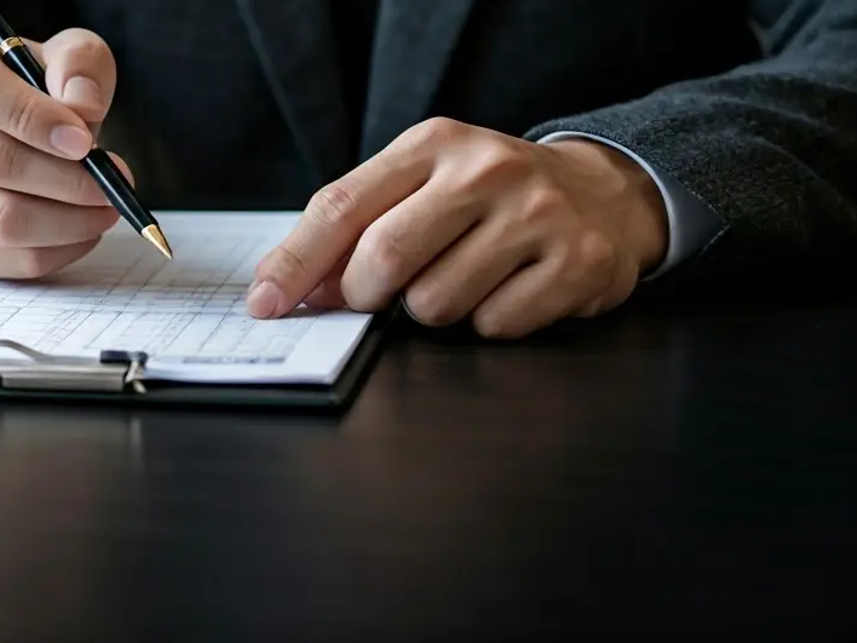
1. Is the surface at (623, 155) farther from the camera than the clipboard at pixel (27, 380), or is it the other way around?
The surface at (623, 155).
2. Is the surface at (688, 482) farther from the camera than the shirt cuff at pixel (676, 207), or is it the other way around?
The shirt cuff at pixel (676, 207).
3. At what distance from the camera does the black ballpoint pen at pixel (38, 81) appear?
0.903 m.
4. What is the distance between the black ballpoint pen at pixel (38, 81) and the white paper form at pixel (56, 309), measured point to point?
0.091 m.
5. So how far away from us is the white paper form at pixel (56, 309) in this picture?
0.853 m.
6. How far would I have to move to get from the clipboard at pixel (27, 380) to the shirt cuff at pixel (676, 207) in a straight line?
0.262 m.
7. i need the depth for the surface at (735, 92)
0.961 m.
